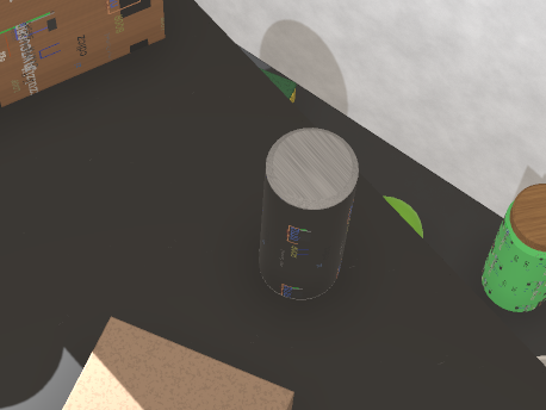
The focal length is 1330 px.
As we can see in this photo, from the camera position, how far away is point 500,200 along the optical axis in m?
1.91

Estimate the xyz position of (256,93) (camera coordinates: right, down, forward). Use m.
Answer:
(-0.011, -0.078, 0.928)

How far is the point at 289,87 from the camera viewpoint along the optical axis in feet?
4.15

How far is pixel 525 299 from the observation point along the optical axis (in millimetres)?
1168

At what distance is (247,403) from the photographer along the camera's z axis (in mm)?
759

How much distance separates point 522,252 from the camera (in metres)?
1.10

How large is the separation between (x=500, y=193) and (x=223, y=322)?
3.658ft

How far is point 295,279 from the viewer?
825 mm

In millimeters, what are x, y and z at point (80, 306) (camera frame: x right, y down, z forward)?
(-123, 65, 848)

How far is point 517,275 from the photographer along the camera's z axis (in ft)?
3.72

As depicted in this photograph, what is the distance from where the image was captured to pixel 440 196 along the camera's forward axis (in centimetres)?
125.1

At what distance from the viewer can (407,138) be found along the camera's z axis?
6.403ft

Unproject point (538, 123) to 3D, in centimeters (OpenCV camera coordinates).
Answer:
(34.4, -10.6, 171.3)

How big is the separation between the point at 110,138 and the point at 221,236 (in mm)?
106
